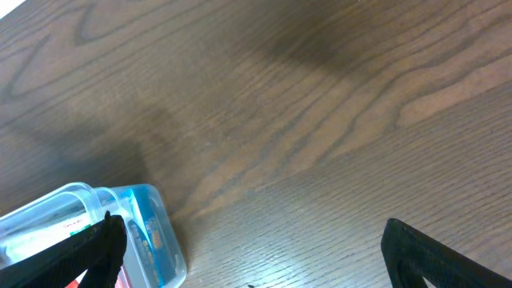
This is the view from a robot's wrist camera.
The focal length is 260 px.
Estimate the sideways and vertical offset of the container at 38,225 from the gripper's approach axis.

Left by 18.7 centimetres, then down by 8.6 centimetres

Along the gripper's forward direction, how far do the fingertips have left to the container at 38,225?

10.0 centimetres

